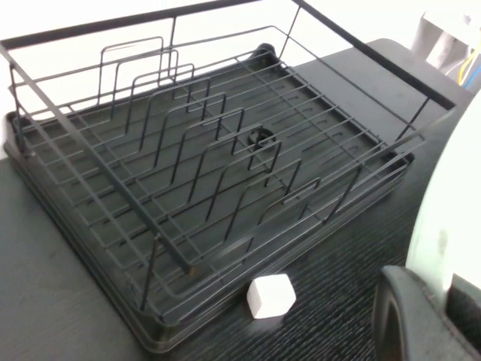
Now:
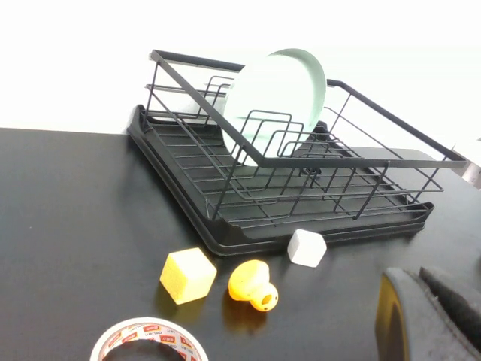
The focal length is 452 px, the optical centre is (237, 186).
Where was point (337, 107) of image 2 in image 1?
[285, 26]
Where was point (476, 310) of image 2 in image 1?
on the gripper
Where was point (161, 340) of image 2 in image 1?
out of view
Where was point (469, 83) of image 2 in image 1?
out of view
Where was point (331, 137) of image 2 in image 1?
[284, 66]
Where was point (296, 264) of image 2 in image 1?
[261, 319]
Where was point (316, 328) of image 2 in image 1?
out of view
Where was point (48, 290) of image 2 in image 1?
out of view
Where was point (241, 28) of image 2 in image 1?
out of view
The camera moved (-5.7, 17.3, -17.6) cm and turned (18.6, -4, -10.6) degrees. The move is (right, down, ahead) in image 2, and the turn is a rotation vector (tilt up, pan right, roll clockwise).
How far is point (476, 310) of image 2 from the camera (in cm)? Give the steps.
Match in image 1: it moves with the camera, so can't triangulate
Depth by eye ≈ 8.8 cm
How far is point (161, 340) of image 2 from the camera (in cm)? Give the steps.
Match in image 1: out of view, so can't triangulate
Depth by eye ≈ 38.8 cm
